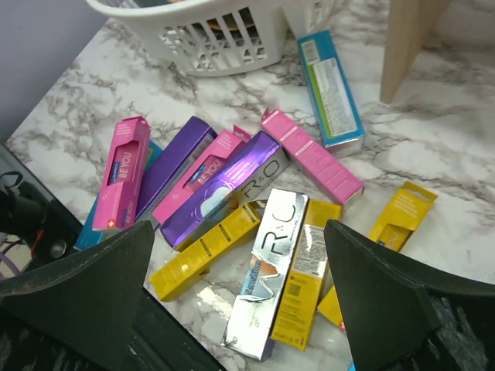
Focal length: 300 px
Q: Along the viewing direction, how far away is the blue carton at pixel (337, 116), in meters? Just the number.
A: 0.37
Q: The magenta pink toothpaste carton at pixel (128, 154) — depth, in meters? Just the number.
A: 0.43
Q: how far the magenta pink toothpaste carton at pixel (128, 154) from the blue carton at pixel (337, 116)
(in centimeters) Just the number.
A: 29
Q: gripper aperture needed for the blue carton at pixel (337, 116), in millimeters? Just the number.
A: 50
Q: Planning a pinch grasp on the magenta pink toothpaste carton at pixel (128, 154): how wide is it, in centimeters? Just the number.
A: 5
